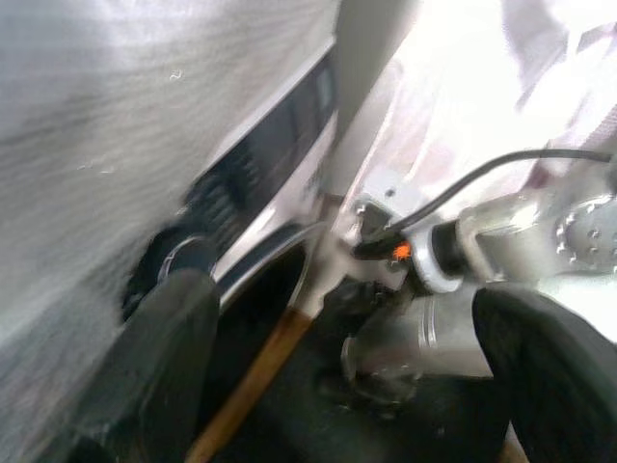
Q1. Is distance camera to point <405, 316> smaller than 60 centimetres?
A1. yes

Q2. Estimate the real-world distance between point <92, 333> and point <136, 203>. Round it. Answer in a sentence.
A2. The distance is about 8 centimetres.

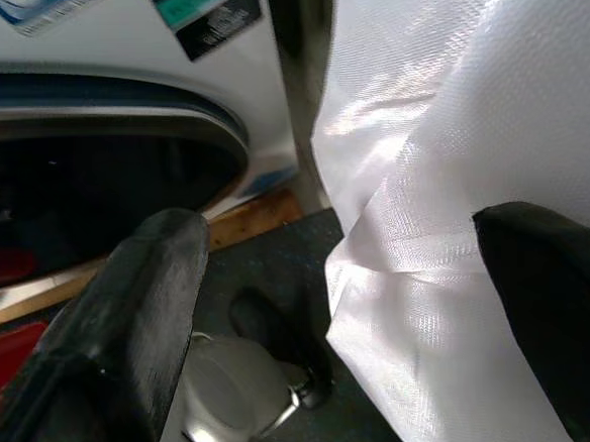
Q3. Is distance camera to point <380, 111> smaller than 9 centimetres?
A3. no

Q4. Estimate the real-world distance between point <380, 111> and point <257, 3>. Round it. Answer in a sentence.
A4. The distance is about 13 centimetres.

